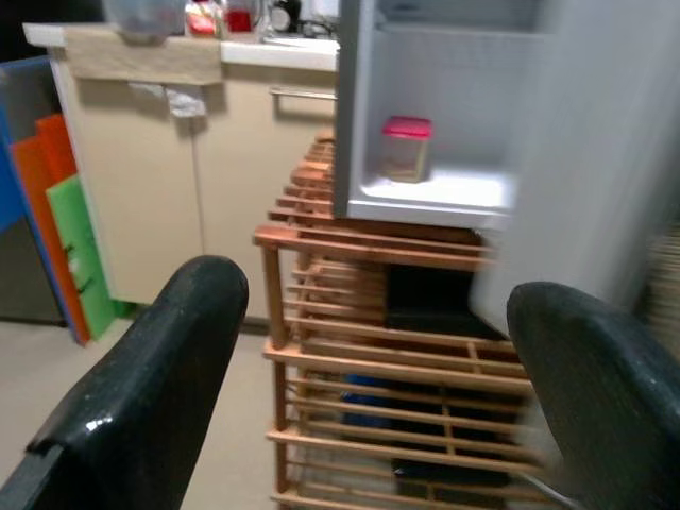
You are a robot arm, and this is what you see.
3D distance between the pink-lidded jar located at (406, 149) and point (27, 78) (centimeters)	86
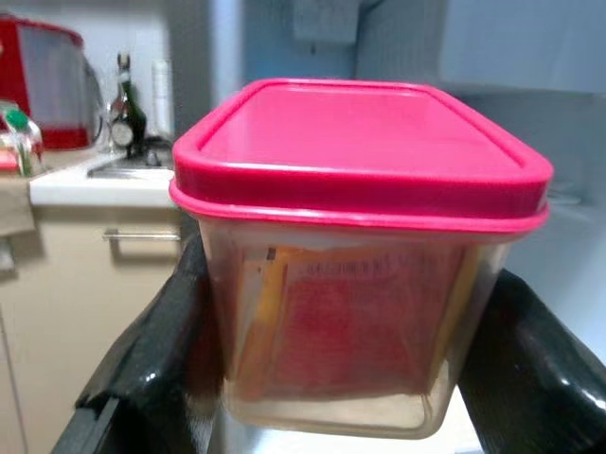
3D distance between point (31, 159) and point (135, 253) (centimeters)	21
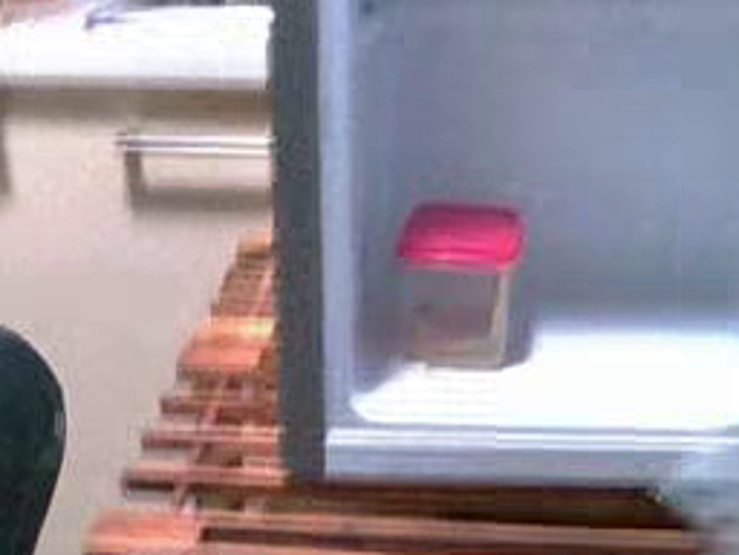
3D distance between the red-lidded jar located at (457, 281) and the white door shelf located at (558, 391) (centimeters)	8
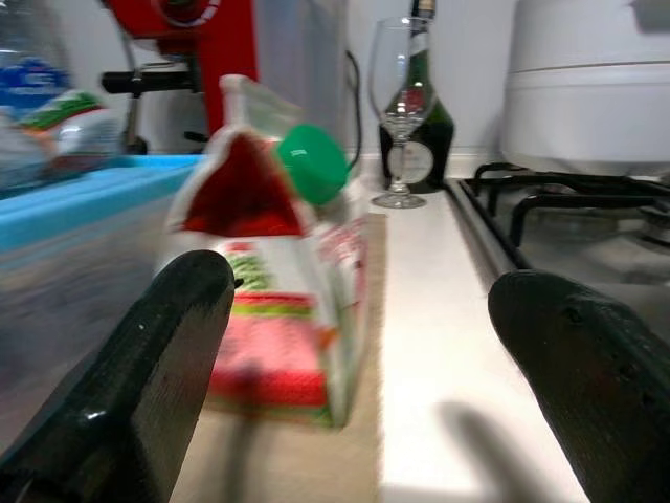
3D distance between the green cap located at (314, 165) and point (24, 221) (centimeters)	8
